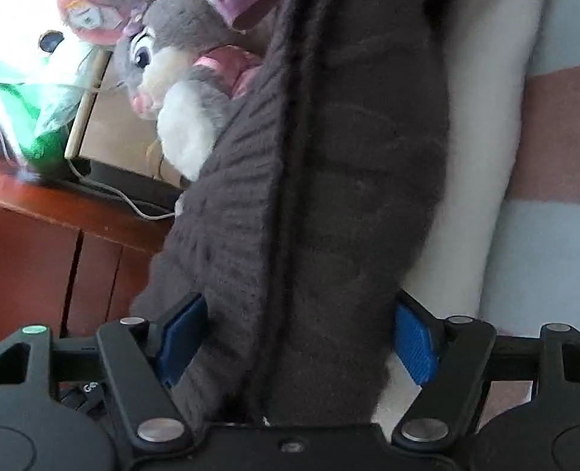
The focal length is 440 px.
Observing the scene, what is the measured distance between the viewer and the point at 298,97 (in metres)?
0.144

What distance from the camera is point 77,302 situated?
53.8cm

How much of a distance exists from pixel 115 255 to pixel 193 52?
0.940 feet

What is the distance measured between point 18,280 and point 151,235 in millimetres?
216

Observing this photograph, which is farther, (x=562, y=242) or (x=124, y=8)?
(x=124, y=8)

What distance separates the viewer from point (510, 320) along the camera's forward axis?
0.192m

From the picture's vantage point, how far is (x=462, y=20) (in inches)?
7.53

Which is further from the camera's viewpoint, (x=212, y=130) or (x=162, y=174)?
(x=162, y=174)

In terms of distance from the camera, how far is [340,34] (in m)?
0.147

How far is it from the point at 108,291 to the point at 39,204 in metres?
0.173

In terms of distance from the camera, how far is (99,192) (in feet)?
2.586

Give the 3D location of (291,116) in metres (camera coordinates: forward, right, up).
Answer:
(0.143, 0.001, 0.039)

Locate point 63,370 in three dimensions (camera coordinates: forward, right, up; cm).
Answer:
(8.0, -4.6, -2.9)

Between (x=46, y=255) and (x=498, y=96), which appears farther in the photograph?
(x=46, y=255)

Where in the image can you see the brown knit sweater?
(347, 145)

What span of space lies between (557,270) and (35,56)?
0.941m

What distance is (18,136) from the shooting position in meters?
0.662

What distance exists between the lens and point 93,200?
740 mm
